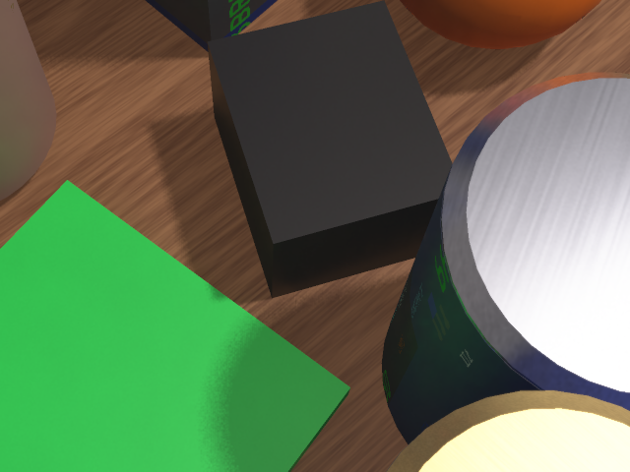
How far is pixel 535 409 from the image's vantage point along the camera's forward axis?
154 mm

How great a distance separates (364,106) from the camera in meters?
0.268

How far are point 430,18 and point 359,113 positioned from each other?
0.171 ft

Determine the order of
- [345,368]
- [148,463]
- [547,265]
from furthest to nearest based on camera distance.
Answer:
[345,368] > [148,463] > [547,265]

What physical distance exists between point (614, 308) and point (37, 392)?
163 millimetres

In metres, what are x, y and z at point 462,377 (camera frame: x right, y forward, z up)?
(0.031, 0.198, -0.029)

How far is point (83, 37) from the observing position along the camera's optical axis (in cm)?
32.2

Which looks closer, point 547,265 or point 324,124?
point 547,265

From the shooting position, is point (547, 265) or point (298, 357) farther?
point (298, 357)

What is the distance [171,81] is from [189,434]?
0.393 ft

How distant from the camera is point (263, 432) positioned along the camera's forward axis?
0.264 m

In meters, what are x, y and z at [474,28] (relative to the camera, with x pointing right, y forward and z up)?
(0.049, 0.291, 0.063)

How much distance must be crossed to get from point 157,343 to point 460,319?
0.384 ft

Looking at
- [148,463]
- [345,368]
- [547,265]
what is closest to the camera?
[547,265]

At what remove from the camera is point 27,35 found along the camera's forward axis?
0.874ft

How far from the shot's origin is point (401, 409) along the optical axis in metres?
0.258

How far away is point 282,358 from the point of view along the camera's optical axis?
273 mm

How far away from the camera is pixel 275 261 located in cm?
26.1

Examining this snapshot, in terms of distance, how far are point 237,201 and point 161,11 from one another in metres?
0.075

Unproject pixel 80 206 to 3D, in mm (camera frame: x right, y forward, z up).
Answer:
(-71, 289, 9)

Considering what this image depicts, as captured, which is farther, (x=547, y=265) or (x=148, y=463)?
(x=148, y=463)

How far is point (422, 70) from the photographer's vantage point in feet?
1.062

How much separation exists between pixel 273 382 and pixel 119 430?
44 mm
